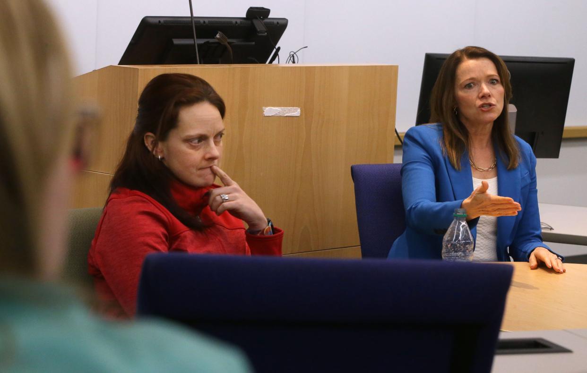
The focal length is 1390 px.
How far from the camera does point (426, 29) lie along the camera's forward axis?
31.2 ft

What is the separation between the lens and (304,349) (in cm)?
156

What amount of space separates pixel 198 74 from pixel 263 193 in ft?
1.86

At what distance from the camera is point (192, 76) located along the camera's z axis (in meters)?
3.80

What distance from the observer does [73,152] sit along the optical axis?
34.9 inches

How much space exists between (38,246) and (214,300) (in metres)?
0.67

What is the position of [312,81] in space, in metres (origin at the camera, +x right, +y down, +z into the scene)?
(0.07, -0.37, 4.85)

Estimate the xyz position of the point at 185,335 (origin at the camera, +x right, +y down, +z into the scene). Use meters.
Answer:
(-0.07, 0.10, 0.91)

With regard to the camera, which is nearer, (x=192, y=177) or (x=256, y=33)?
(x=192, y=177)

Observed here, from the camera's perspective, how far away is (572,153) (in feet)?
36.3

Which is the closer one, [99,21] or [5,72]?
[5,72]

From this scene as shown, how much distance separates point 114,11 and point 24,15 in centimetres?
681

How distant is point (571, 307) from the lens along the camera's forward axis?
3.37 meters

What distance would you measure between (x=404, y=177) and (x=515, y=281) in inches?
39.0

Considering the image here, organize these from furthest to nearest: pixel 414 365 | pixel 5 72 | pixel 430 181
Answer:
pixel 430 181 → pixel 414 365 → pixel 5 72

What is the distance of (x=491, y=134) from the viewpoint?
5.11m

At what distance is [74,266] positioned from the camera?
11.2ft

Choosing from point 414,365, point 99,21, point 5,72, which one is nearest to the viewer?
point 5,72

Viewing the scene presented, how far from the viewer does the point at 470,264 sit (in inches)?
57.4

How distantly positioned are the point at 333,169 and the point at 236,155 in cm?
60

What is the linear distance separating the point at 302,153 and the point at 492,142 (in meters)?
0.73

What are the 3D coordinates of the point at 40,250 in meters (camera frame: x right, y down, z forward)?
(-0.15, 0.04, 0.81)

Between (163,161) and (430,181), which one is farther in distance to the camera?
(430,181)
